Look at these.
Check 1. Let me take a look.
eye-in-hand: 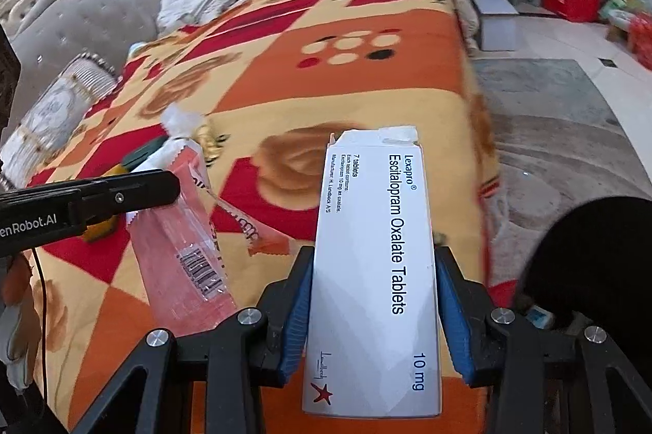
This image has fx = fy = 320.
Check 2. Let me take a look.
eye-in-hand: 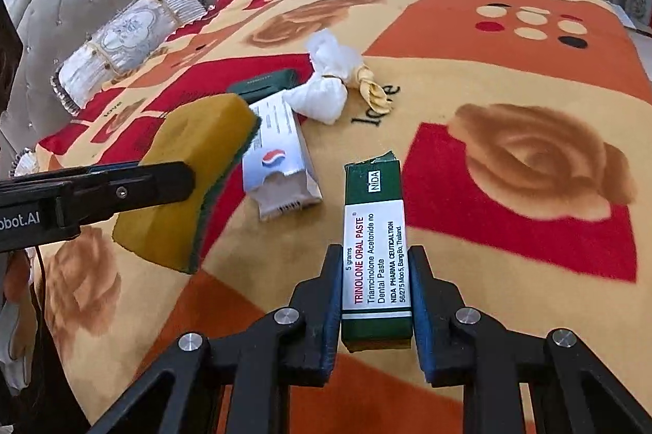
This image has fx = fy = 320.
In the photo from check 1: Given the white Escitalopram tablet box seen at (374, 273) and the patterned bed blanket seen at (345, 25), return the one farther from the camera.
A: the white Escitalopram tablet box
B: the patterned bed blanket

B

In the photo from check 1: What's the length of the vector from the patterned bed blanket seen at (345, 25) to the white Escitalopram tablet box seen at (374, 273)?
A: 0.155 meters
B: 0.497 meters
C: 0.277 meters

B

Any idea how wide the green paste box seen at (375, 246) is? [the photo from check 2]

0.023 meters

